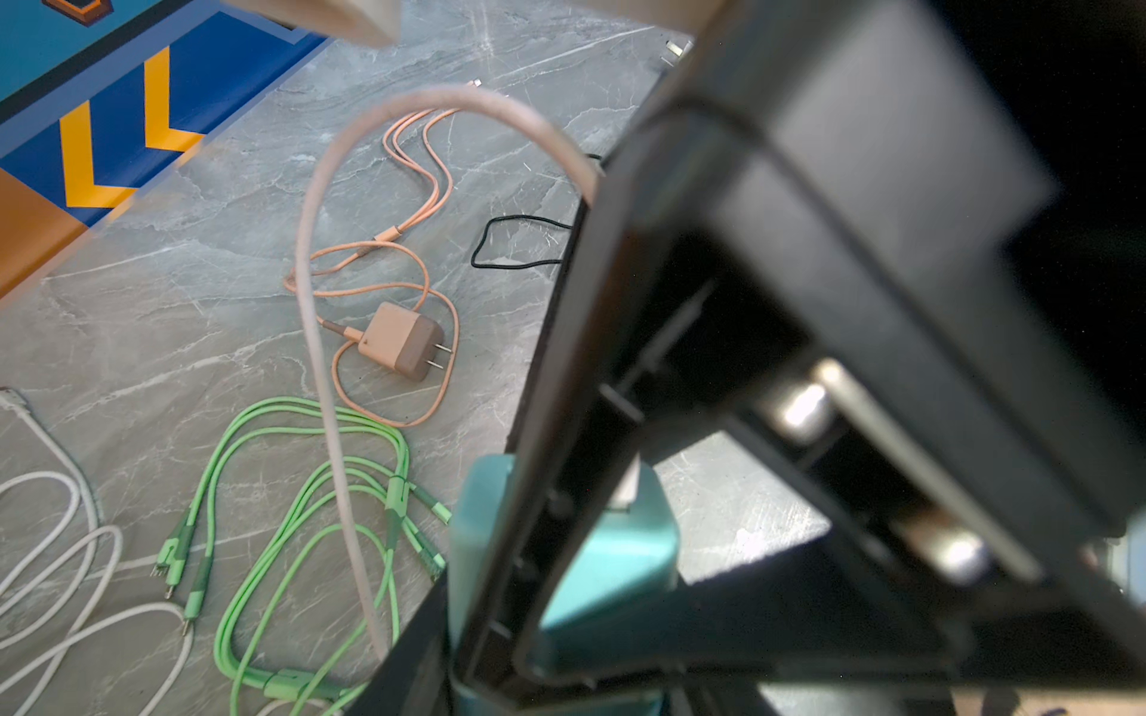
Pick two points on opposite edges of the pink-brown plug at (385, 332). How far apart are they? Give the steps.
Actual size ≈ 4.1 cm
Edge pixels: (373, 360), (398, 305)
Apparent size = √((398 - 373)² + (360 - 305)²) = 60 px
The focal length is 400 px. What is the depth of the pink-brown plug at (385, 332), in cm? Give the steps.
Distance from the camera = focal length · actual size / apparent size = 400 · 4.1 / 60 = 27.3 cm
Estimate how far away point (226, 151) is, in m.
0.397
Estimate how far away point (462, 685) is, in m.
0.063
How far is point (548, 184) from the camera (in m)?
0.378
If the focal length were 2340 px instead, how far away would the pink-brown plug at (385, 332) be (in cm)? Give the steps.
Distance from the camera = focal length · actual size / apparent size = 2340 · 4.1 / 60 = 159.9 cm
